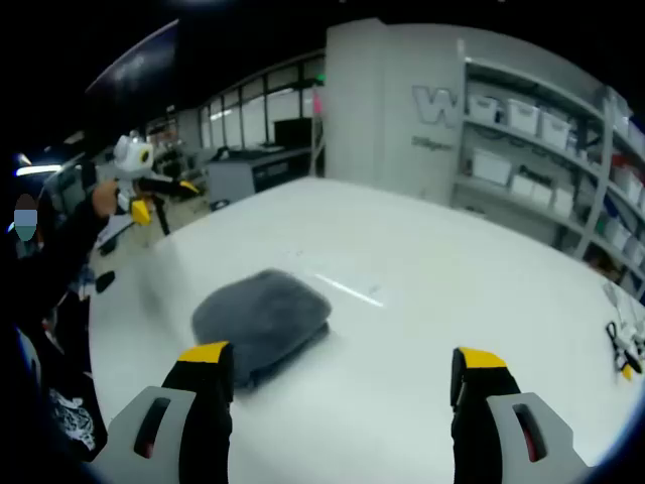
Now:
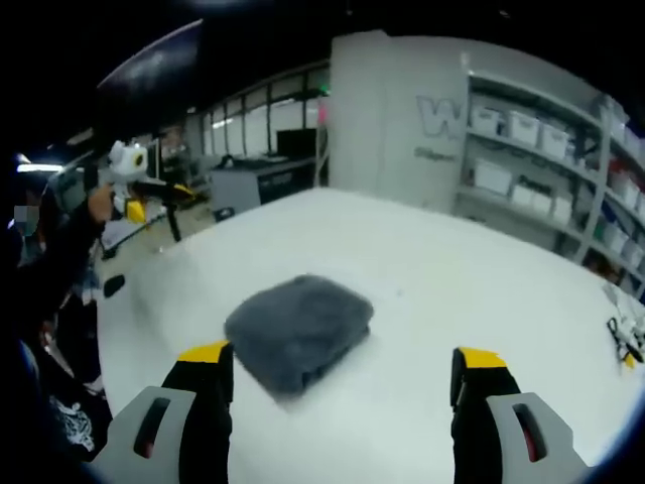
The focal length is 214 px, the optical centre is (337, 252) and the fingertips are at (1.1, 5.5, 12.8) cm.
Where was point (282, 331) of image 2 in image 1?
[239, 327]
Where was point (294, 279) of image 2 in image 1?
[258, 274]
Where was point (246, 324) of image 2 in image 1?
[208, 319]
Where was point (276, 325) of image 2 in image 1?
[232, 321]
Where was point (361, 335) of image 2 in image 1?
[318, 334]
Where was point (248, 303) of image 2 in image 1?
[212, 297]
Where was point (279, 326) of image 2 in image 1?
[237, 322]
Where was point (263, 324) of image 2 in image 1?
[222, 319]
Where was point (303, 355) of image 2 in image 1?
[256, 352]
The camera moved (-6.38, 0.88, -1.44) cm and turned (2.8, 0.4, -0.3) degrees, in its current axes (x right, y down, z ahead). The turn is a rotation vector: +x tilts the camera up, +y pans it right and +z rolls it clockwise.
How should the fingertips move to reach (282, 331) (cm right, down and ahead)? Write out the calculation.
Same point in image 1: (239, 327)
Lens distortion: too large to triangulate
Depth by eye ≈ 25.8 cm
Right of the camera ≈ -7.1 cm
Down from the camera ≈ 10.2 cm
From the fingertips = (right, down, depth) − fingertips = (-7.1, 10.2, 25.8) − (1.1, 5.5, 12.8) = (-8.2, 4.7, 13.0) cm
Between the fingers? no
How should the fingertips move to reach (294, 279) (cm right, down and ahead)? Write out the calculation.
Same point in image 1: (258, 274)
Lens distortion: too large to triangulate
Depth by eye ≈ 37.5 cm
Right of the camera ≈ -7.6 cm
Down from the camera ≈ 4.9 cm
From the fingertips = (right, down, depth) − fingertips = (-7.6, 4.9, 37.5) − (1.1, 5.5, 12.8) = (-8.7, -0.6, 24.7) cm
Between the fingers? no
